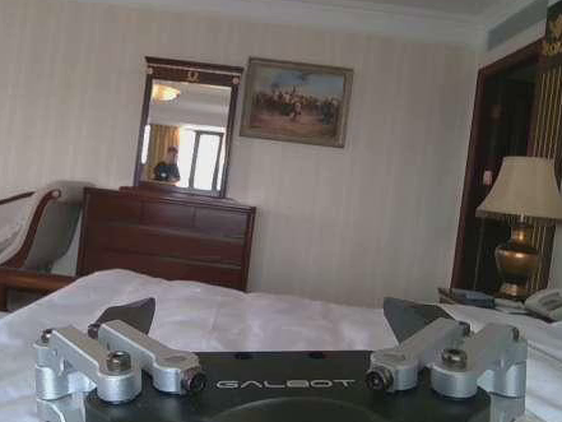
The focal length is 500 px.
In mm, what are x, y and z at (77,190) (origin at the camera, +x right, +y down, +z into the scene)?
(-1327, -132, 3174)

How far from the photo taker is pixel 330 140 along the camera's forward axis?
3.836 m

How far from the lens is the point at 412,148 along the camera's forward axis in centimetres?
389.2

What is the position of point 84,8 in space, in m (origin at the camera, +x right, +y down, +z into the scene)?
(-1.490, -1.540, 3.653)

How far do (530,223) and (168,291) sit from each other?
1.926 meters

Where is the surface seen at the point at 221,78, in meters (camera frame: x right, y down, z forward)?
(-0.450, -0.991, 3.704)

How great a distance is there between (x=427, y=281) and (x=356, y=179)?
948 mm

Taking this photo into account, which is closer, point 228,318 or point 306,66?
point 228,318

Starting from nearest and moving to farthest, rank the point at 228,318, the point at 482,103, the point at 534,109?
the point at 228,318 < the point at 534,109 < the point at 482,103

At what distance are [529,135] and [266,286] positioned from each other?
2.043 metres

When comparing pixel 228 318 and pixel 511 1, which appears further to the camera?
pixel 511 1

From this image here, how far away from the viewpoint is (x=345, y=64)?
12.552 feet

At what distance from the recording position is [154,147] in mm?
3713

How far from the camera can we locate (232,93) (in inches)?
147.14

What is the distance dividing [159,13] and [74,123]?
1.056m

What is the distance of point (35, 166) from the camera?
3.674 m

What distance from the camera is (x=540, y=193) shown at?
2.536 metres

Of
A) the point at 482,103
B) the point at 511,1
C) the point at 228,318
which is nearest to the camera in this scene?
the point at 228,318

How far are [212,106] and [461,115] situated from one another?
190.0 cm

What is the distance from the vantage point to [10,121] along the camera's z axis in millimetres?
3646

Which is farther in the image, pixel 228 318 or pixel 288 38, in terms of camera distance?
pixel 288 38

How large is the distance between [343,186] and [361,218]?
27.8 cm

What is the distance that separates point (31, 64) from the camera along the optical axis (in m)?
3.640
